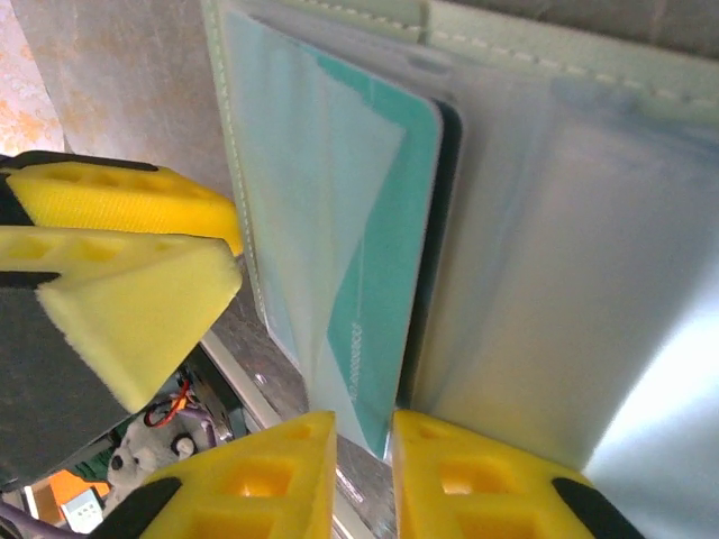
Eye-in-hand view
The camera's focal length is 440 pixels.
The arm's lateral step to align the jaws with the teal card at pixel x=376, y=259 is 0.002 meters right.
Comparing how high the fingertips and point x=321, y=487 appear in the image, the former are higher.
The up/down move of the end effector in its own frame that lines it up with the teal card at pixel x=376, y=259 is 0.040 meters up.
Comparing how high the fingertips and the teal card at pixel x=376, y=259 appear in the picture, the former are lower.
